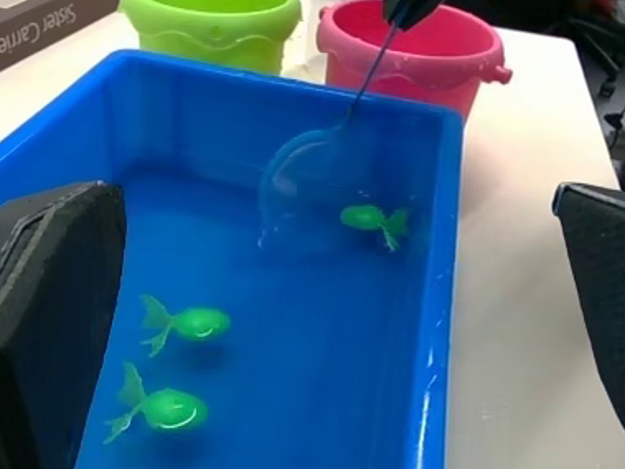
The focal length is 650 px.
| more remote of the spot at pixel (200, 324) and the spot at pixel (251, 265) | spot at pixel (251, 265) |
| the spot at pixel (485, 55) distance to camera (cm) | 33.7 |
| measured depth of the spot at pixel (215, 86) (cm) | 33.8 |
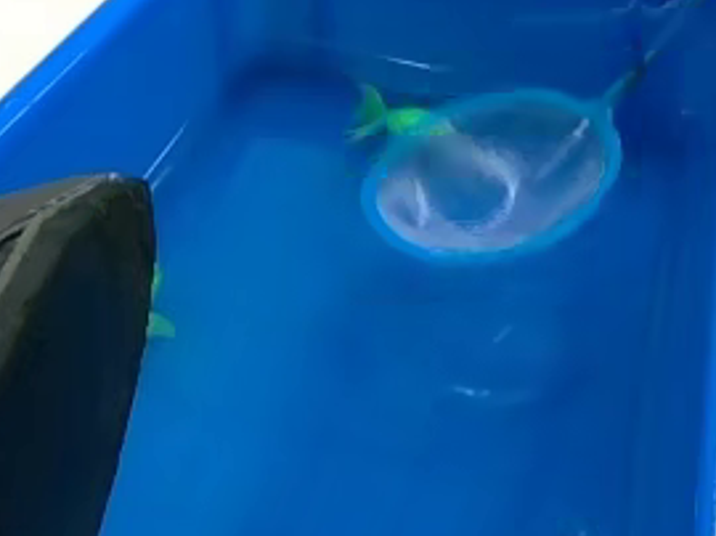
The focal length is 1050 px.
| more remote of the spot at pixel (566, 187) and the spot at pixel (597, 481) | spot at pixel (566, 187) |
| the spot at pixel (62, 210) distance to camera (cm) | 7.9 |
| measured depth of the spot at pixel (502, 314) (cm) | 29.4 |
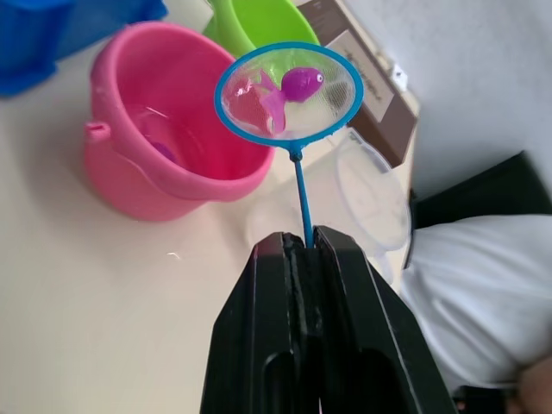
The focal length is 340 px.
| more remote of the spot at pixel (435, 12) and the magenta toy fish at (300, 84) | spot at pixel (435, 12) |
| the spot at pixel (10, 136) distance to camera (cm) | 20.2 |
| measured depth of the spot at pixel (390, 56) (cm) | 72.9 |
